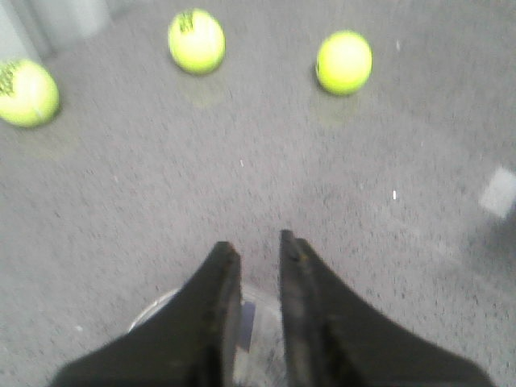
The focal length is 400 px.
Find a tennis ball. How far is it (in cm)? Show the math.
Location: (29, 93)
Endpoints: (29, 60), (29, 126)
Apparent size = 126 - 60 = 66 px
Actual size: about 6.9 cm
Distance = focal length * actual size / apparent size = 400 * 6.9 / 66 = 41.8 cm
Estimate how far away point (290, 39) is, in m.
0.562
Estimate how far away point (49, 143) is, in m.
0.444
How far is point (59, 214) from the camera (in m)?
0.399
